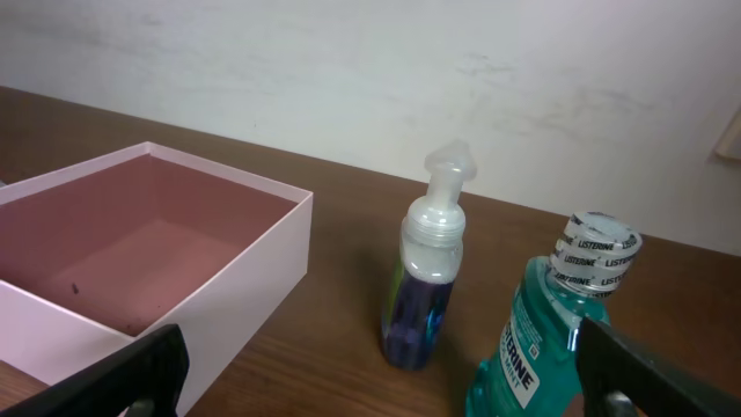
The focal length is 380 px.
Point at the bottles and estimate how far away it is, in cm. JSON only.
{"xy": [428, 278], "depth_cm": 25.2}
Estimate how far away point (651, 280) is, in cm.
47.3
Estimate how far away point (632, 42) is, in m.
0.475
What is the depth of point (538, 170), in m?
0.578
